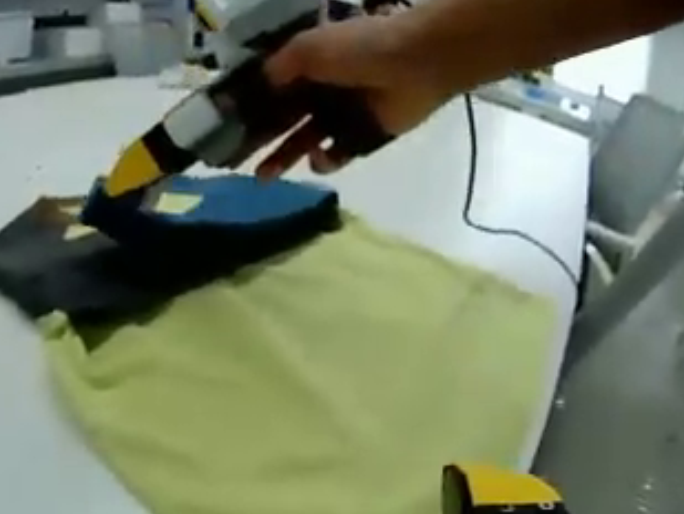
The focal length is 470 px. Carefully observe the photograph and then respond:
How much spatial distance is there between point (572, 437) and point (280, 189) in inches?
14.32

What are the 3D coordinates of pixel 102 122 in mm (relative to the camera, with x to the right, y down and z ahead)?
(-395, -234, 702)

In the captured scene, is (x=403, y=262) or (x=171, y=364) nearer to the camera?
(x=171, y=364)

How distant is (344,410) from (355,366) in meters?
0.040

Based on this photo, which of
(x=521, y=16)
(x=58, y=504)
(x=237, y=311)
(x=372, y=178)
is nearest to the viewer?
(x=58, y=504)

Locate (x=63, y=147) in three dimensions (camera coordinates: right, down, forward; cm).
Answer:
(-38.5, -16.0, 56.7)

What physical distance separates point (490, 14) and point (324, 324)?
8.89 inches

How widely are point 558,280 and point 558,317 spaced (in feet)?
0.277

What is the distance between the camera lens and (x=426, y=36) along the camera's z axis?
0.242 metres

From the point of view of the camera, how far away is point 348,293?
36.5 centimetres

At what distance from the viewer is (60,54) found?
198.3 centimetres

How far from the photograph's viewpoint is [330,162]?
12.18 inches

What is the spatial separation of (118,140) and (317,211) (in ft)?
1.208

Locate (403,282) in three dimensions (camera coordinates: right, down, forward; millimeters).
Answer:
(54, 21, 400)

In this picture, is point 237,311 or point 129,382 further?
point 237,311

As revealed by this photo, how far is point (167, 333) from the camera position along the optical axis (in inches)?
10.86

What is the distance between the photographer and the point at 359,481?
0.702 feet

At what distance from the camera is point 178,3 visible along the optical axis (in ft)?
7.587

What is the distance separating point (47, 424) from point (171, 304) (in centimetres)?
12.4

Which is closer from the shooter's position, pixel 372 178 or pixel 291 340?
pixel 291 340

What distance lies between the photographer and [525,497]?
0.095 meters

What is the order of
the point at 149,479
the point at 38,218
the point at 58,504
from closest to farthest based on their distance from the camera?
the point at 58,504
the point at 149,479
the point at 38,218

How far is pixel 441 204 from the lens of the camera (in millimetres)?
599
